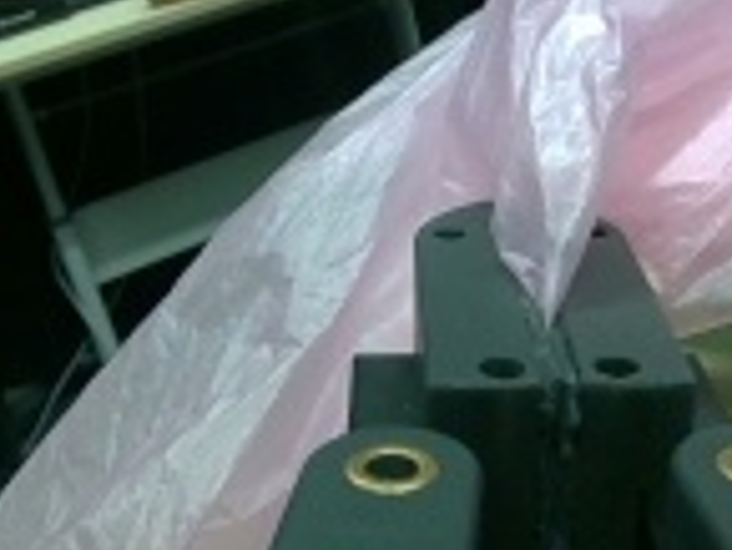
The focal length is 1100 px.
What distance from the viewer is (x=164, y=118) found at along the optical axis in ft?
6.779

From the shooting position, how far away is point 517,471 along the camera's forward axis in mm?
86

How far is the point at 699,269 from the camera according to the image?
0.122 metres

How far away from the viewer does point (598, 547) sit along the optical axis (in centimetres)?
8.6

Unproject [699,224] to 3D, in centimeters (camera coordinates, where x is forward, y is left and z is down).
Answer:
(12.0, -3.7, -0.6)

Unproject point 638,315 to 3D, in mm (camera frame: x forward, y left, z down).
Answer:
(93, -23, 3)

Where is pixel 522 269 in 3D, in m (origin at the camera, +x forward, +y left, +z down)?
(0.101, -0.015, 0.000)

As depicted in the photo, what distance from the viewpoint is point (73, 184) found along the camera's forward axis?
78.78 inches

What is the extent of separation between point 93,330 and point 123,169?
0.307 metres

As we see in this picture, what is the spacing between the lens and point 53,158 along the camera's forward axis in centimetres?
195.5

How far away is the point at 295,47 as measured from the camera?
2123 mm

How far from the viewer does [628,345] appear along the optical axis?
3.50 inches

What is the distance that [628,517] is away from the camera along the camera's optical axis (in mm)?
85
